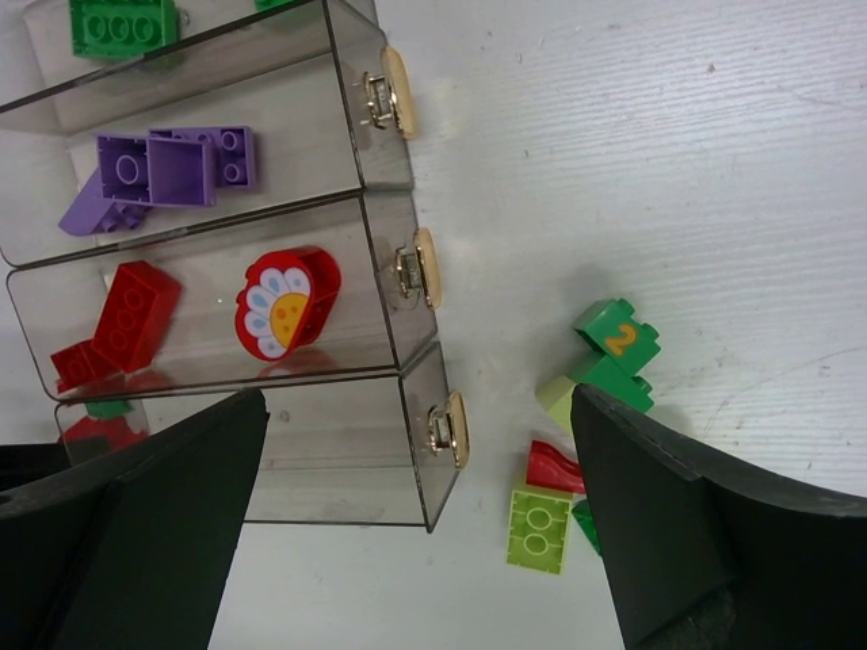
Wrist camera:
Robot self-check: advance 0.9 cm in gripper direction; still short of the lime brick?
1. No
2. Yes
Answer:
2. Yes
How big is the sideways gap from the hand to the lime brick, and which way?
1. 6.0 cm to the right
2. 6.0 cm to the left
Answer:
1. 6.0 cm to the right
